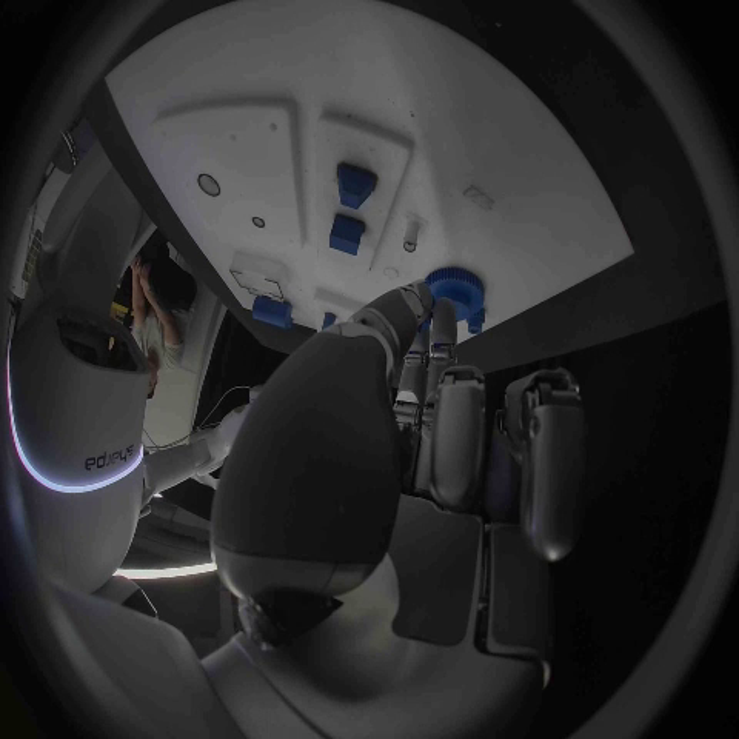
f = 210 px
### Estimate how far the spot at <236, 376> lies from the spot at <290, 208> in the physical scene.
162.0 cm

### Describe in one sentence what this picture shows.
A robot hand seen from its wrist reaches toward a blue gear on a pale board with other blue parts, with a white robot body at the left.

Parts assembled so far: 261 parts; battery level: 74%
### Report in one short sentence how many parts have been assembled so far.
So far, 261 parts have been assembled.

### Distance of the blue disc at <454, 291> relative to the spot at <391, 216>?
8.0 cm

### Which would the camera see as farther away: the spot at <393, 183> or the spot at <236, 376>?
the spot at <236, 376>

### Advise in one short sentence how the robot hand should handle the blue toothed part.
Grip it gently by its outer rim and keep it level with the board while moving it.

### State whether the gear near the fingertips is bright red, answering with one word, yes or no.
No

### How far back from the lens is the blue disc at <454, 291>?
18.0 cm

